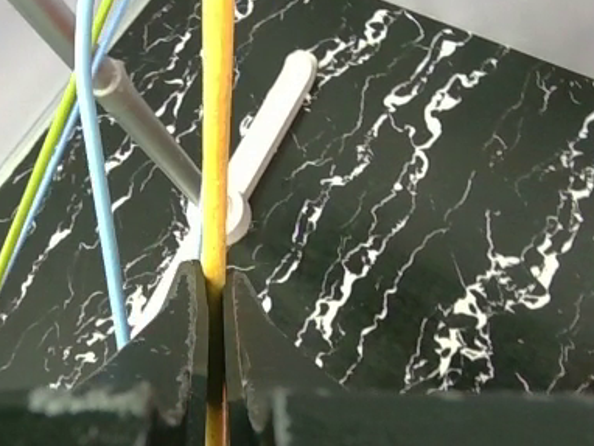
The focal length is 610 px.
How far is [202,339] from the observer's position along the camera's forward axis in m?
0.102

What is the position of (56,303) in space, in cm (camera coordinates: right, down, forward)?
(-24.5, 8.3, 60.1)

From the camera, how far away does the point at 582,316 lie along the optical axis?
50.7cm

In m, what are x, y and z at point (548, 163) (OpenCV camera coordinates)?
(0.217, -0.052, 0.556)

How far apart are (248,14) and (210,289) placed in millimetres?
609

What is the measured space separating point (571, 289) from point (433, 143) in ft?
0.563

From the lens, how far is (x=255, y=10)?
68.2 cm

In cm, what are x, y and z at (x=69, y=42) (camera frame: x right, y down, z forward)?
(-12.3, -9.8, 31.5)

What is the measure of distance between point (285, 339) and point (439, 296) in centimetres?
45.3

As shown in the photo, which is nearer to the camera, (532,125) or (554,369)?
(554,369)

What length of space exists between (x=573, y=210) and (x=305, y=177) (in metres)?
0.232

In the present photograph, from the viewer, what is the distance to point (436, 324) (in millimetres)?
525

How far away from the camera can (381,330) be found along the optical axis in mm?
532

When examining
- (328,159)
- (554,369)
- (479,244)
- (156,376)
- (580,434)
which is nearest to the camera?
(580,434)

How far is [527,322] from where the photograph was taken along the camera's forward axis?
1.683ft

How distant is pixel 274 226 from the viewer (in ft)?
1.919

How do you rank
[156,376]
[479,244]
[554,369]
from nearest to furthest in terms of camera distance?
[156,376], [554,369], [479,244]

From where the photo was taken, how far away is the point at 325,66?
636mm

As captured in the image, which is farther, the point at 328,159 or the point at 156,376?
the point at 328,159

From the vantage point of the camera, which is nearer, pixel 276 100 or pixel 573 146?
pixel 573 146

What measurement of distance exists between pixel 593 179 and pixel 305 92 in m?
0.271

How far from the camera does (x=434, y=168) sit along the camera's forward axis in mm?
574

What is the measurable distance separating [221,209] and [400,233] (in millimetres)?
444
